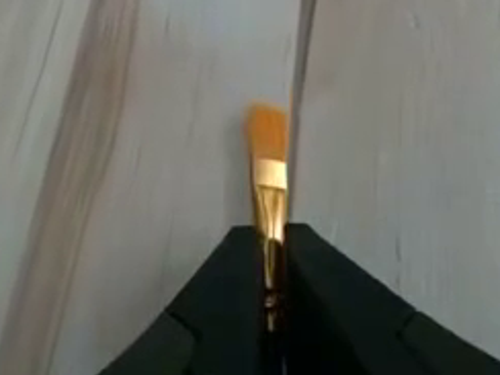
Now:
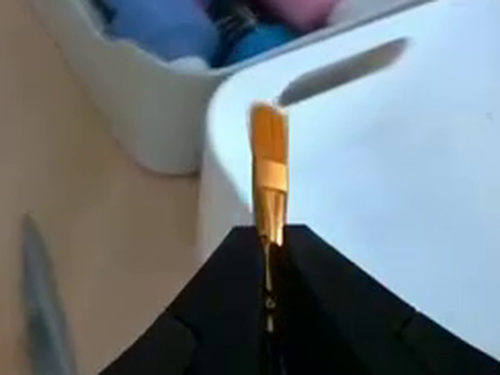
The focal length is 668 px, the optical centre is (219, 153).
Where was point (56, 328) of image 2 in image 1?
out of view
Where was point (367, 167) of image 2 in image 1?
out of view
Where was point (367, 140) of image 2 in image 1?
out of view
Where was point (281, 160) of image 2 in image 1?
moved
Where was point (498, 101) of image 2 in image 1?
out of view
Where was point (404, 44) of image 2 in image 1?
out of view
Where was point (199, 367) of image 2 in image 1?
on the gripper
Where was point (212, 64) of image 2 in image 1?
out of view
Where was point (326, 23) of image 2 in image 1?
out of view
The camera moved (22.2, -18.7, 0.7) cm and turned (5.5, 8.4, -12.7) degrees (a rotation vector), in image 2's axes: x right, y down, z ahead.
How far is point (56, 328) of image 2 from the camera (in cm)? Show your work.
Same point in image 1: out of view, so can't triangulate
Estimated depth ≈ 23.0 cm
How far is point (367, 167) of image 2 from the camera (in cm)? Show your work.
Same point in image 1: out of view, so can't triangulate
Estimated depth ≈ 28.2 cm
